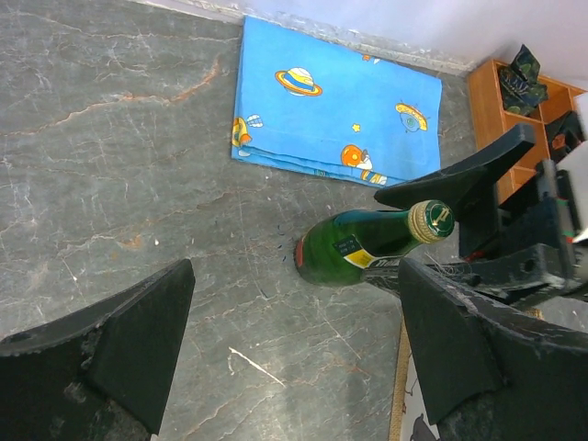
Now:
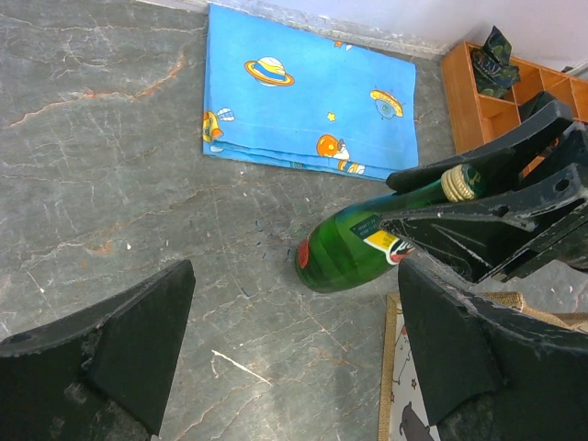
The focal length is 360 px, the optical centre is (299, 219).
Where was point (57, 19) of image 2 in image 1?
[104, 27]
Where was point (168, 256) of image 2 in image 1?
[193, 254]
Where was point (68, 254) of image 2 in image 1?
[100, 246]
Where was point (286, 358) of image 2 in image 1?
[300, 361]
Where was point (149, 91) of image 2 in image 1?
[184, 96]
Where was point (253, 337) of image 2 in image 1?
[269, 338]
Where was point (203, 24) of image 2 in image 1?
[238, 34]
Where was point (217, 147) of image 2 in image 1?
[245, 152]
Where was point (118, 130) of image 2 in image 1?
[153, 132]
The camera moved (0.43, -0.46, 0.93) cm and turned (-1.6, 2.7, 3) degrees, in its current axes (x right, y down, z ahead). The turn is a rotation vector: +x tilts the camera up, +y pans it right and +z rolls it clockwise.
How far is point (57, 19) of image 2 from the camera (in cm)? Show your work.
Same point in image 1: (104, 27)
Lens distortion: small
With the camera's turn undone = (104, 27) rotated by (1.6, -2.7, -3) degrees = (68, 20)
Shift in x = 68 - 57 = 11 px
Pixels from centre = 68 - 299 = -231 px
Depth = (focal length * move right - pixels from centre * move ahead) / shift = (360 * 0.43 - (-231) * 0.93) / 11 = (154.8 - (-214.83)) / 11 = 369.63 / 11 = 33.6 cm
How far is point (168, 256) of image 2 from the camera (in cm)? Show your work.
Same point in image 1: (193, 254)
Lens distortion: small
With the camera's turn undone = (193, 254) rotated by (1.6, -2.7, -3) degrees = (176, 250)
Shift in x = 176 - 168 = 8 px, too small to triangulate
Depth: about 33.4 cm
